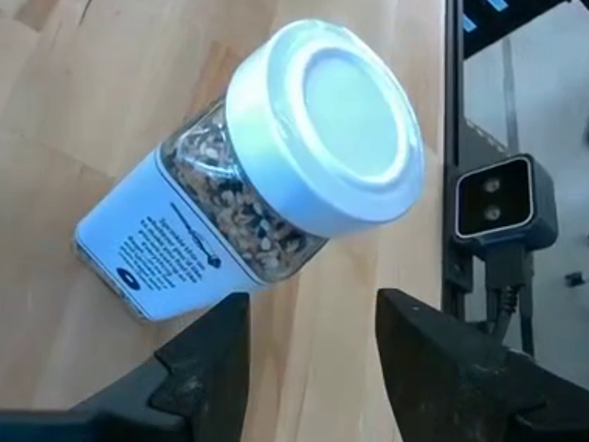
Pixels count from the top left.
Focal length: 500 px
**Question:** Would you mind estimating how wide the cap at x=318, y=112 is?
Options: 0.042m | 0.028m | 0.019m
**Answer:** 0.042m

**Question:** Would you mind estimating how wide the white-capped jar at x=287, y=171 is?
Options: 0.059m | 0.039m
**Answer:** 0.039m

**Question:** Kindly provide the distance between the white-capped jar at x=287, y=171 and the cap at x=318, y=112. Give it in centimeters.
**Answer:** 1.5cm

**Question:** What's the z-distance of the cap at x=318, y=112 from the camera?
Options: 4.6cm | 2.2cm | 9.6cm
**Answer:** 9.6cm

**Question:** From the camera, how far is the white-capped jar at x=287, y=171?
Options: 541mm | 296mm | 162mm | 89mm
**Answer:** 89mm

